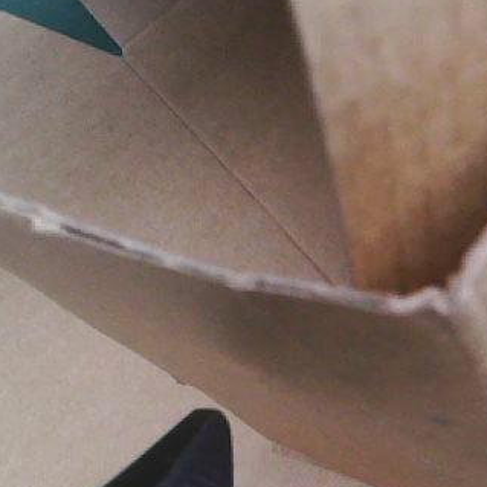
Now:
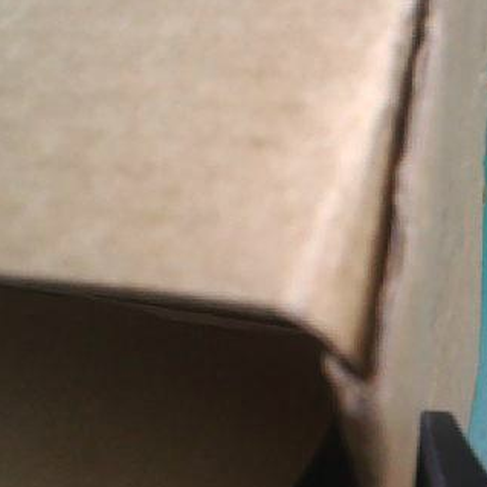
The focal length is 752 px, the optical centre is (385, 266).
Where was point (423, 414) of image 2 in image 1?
on the gripper
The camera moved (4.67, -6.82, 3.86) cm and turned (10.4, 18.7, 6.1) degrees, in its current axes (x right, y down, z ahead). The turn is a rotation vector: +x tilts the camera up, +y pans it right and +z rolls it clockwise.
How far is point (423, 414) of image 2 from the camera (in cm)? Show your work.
Match in image 1: it moves with the camera, so can't triangulate
Depth by eye ≈ 11.6 cm
